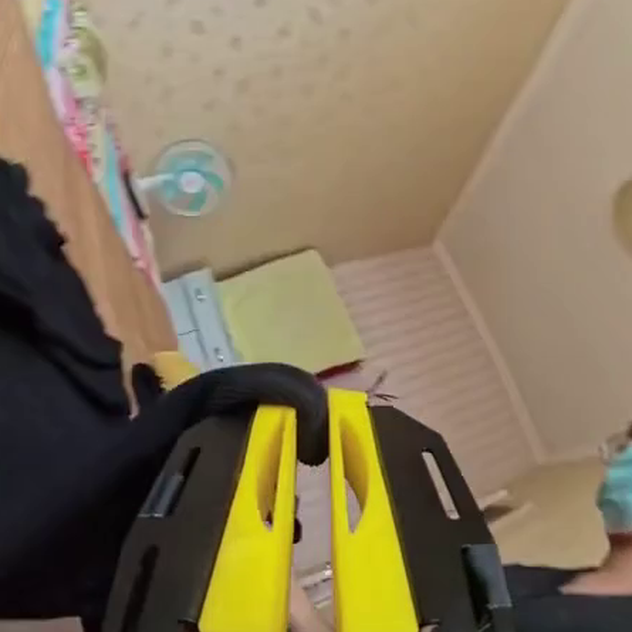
So how far away from us is pixel (385, 314) in this picture?
A. 1.76 metres B. 3.52 metres

B.

Determine the additional camera distance of pixel (325, 154) over pixel (264, 90).
A. 0.57 metres B. 0.88 metres

A.

If I drew a straight line from pixel (264, 90) to pixel (327, 243), how long would it be?
A. 1.59 metres B. 0.80 metres

A.

How far off is pixel (493, 436) from whoever took this picture?
A. 1.77 metres B. 3.10 metres

B.

I'm wondering how far pixel (385, 314) is from pixel (395, 384).
A. 2.74 metres B. 1.32 metres C. 5.69 metres D. 0.64 metres

D.

Depth of pixel (277, 289) from the viewer?
A. 3.13 metres B. 22.82 metres C. 6.07 metres D. 11.77 metres

A.

Under 5 metres from the camera, pixel (395, 384)?
A. Yes B. No

A.

